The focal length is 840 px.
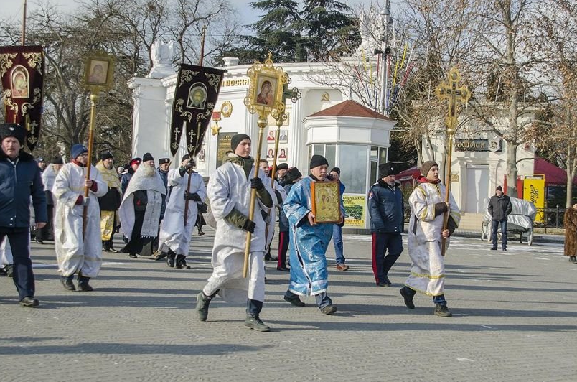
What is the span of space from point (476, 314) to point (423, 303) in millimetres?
856

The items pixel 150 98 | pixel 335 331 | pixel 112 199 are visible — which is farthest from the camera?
pixel 150 98

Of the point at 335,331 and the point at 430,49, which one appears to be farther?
the point at 430,49

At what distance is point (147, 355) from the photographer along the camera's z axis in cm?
662

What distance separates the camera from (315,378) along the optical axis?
6.15 metres

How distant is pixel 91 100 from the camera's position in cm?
1091

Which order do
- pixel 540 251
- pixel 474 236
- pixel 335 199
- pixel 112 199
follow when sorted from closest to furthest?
pixel 335 199
pixel 112 199
pixel 540 251
pixel 474 236

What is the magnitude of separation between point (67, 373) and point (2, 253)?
20.1ft

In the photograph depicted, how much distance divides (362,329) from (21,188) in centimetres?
385

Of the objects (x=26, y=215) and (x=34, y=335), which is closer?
(x=34, y=335)

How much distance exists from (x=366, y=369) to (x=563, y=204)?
3884 centimetres

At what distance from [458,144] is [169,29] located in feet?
61.4

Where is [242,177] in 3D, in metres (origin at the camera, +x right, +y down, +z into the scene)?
(-0.45, -0.13, 8.19)

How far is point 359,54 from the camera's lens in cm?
3995

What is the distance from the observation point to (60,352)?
6563 millimetres

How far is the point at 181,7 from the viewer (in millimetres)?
50312

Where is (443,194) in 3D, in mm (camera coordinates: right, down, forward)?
(1826, 47, 9890)

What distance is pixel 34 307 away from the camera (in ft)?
28.6

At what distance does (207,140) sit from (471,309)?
3278 centimetres

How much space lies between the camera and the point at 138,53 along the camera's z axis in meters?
49.7

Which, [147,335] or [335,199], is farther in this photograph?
[335,199]

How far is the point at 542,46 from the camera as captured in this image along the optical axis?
3096cm

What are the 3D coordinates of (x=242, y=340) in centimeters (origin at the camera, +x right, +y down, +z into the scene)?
(-40, 132, 743)
